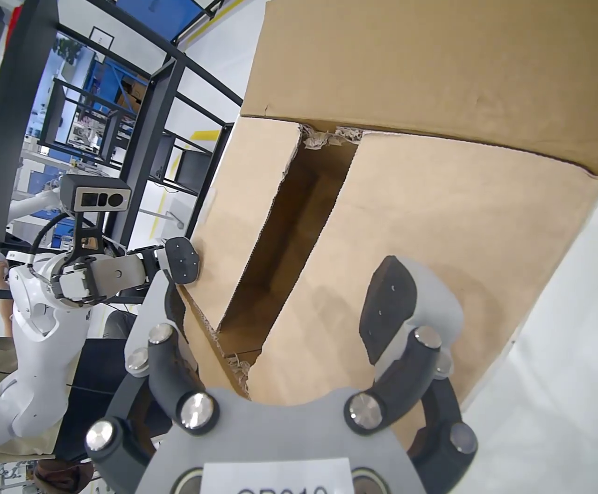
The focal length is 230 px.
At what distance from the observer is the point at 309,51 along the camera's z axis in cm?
18.9

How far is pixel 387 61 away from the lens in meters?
0.14

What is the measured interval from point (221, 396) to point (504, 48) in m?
0.20

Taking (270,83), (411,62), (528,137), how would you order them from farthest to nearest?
(270,83)
(411,62)
(528,137)

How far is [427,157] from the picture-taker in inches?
5.00

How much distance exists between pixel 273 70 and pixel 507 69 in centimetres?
19.8

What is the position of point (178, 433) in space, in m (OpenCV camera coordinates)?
(-0.031, 0.052, 0.060)

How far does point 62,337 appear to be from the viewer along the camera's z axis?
1.052 ft

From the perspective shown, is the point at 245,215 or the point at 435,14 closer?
the point at 435,14

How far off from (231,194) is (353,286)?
0.595ft

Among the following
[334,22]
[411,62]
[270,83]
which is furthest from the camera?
[270,83]

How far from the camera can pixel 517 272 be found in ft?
0.32

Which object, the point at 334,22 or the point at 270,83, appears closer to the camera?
the point at 334,22

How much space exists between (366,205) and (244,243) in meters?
0.14

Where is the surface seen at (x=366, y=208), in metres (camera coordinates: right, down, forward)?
(0.052, -0.024, 0.151)

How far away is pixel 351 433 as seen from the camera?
5.8 centimetres

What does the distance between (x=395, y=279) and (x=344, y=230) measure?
8.4 cm

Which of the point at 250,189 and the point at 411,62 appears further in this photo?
the point at 250,189

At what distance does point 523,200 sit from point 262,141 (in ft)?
0.70

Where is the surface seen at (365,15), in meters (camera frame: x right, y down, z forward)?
(0.056, -0.171, 0.152)

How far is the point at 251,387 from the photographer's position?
0.20 metres

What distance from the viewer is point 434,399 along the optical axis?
7.4 cm

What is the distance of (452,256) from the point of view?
0.382 ft
